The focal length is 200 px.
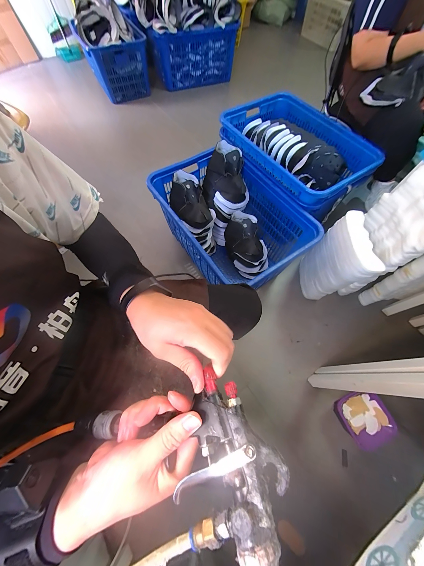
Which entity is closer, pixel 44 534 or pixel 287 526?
pixel 44 534

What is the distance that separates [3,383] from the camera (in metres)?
0.261

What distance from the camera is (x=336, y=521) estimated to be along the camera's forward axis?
29.82 inches

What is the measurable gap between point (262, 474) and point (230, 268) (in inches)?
41.03

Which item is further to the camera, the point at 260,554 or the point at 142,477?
the point at 142,477

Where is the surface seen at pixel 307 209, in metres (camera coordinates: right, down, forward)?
(0.446, -0.345, 0.935)

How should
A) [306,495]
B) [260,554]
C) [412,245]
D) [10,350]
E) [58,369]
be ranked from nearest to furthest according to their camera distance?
[260,554] < [10,350] < [58,369] < [412,245] < [306,495]

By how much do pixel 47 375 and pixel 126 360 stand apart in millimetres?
125

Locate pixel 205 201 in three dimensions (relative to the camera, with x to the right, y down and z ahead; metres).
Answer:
(-0.036, -0.458, 1.118)

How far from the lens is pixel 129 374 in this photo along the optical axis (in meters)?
0.382

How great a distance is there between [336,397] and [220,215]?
1.079m

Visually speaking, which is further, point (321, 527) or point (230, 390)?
point (321, 527)

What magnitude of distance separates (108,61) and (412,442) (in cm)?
344.4

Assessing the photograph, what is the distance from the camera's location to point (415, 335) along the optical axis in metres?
1.104

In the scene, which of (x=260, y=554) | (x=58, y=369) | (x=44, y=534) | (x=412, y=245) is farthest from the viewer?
(x=412, y=245)

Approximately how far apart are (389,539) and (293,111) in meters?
1.685

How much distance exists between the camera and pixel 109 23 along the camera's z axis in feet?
5.671

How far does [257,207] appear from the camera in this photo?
1156 millimetres

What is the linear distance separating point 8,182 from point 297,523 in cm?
130.4

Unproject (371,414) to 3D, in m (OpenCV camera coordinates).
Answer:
(0.675, 0.555, 0.846)

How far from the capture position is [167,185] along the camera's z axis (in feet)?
3.528

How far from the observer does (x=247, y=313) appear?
604 millimetres

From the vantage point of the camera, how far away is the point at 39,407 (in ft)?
0.987
